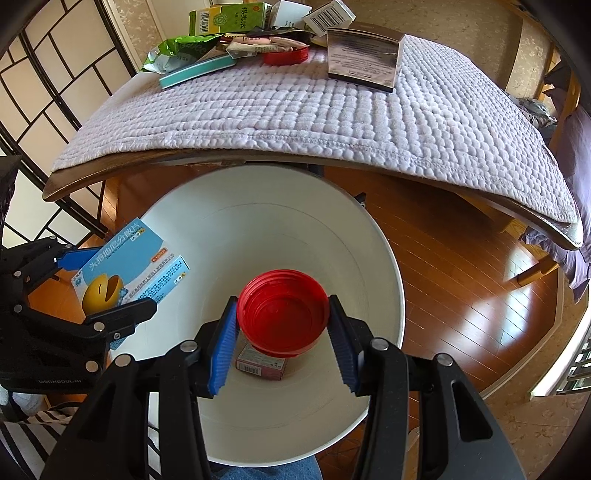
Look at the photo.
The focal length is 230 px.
Operator: distance from camera to the point at [319, 115]?
A. 22.1 centimetres
B. 12.1 centimetres
Robot: B
Operator: Give the depth of the point at [154, 414] relative to the camera.
A. 15.1 centimetres
B. 23.9 centimetres
C. 9.5 centimetres
D. 38.1 centimetres
Robot: A
Operator: Work out whether the point at [375, 236] or the point at [155, 184] is the more distant one.
A. the point at [375, 236]
B. the point at [155, 184]
Robot: B
Operator: Estimate how far from the lens the point at [162, 336] is.
A. 22.3 centimetres
B. 36.1 centimetres
Robot: A
Operator: Of the point at [221, 374] and the point at [171, 204], which lies nearer to the camera?
A. the point at [221, 374]
B. the point at [171, 204]
Robot: A
Operator: What is the true 3D distance from the point at [319, 115] to the point at [171, 204]?
A. 38.0 centimetres
B. 166.8 centimetres
C. 79.6 centimetres
D. 18.1 centimetres
Robot: D
